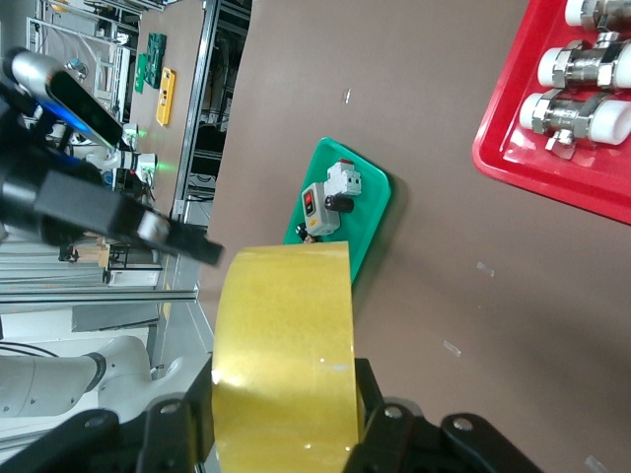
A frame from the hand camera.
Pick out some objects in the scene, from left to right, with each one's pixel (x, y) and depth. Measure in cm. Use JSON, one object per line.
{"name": "green plastic box", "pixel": [157, 42], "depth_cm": 247.4}
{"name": "yellow tool", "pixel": [167, 85], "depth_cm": 224.3}
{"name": "green tray", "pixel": [358, 228], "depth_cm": 73.3}
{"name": "metal valve fitting", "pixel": [566, 120], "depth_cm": 39.4}
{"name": "red tray", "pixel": [597, 177], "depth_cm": 40.6}
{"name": "metal valve fitting", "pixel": [605, 65], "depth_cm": 36.8}

